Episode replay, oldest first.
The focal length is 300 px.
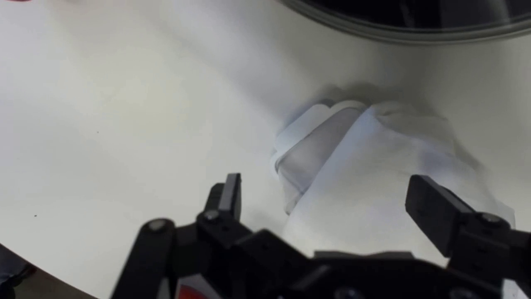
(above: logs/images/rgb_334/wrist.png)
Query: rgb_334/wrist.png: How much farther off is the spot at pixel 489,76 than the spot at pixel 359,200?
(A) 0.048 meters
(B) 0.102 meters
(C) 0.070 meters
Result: (A)
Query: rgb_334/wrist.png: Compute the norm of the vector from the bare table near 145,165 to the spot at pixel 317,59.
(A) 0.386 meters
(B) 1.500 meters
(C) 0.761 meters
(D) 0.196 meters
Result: (D)
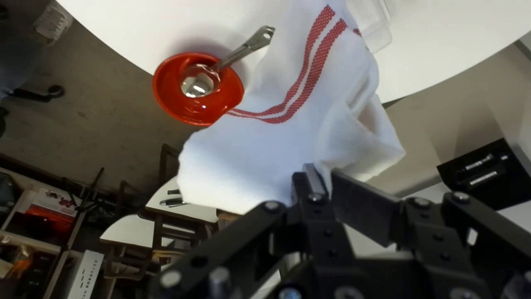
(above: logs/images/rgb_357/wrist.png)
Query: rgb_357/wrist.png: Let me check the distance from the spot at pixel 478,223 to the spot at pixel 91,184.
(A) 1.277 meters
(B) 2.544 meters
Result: (B)
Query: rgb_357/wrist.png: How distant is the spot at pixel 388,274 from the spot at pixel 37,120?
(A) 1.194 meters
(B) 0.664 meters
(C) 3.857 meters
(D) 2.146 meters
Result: (D)
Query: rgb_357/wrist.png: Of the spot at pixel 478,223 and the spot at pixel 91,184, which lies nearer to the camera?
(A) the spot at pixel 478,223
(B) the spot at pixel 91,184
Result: (A)
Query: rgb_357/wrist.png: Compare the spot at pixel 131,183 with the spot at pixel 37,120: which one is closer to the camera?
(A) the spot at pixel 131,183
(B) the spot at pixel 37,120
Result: (B)
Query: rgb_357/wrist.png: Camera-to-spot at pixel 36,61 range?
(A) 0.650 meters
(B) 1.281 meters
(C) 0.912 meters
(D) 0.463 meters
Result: (B)
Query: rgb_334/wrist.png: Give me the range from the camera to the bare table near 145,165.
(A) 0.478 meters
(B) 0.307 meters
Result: (B)
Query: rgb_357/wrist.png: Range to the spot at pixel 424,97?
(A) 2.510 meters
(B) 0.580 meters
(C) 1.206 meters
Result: (C)
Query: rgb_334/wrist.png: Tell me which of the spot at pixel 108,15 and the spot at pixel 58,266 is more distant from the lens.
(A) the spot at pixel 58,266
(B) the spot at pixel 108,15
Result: (A)
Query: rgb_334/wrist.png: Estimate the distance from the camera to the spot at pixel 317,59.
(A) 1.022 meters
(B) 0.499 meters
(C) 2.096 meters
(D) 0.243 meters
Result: (D)
